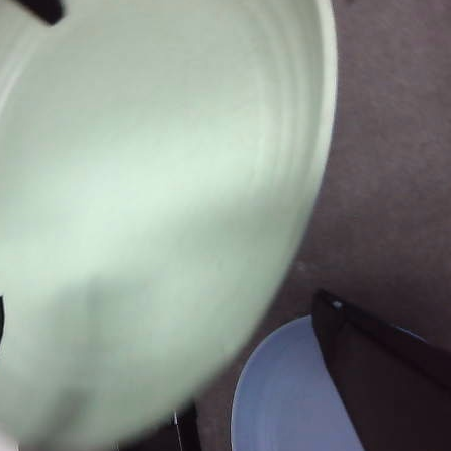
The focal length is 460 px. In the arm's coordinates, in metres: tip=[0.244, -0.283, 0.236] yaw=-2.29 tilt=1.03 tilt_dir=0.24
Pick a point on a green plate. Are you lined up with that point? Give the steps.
Green plate: pixel (127, 156)
Spot straight below the gripper: (245, 305)
Error right in the image: about -0.070 m
Error up in the image: about 0.068 m
Image right, in the arm's axes = (cos(yaw), sin(yaw)) = (cos(-2.29), sin(-2.29)) = (-0.659, -0.752)
Image up, in the arm's axes = (-sin(yaw), cos(yaw)) = (0.752, -0.659)
Move = error right * image right + error up * image up = -0.070 * (-0.659, -0.752) + 0.068 * (0.752, -0.659) = (0.097, 0.008) m
Target = tip + move = (0.244, -0.283) + (0.097, 0.008) = (0.341, -0.275) m
Distance to move = sqrt(0.097^2 + 0.008^2) = 0.097 m
Lined up (within 0.02 m)? 0.097 >= 0.02, so no
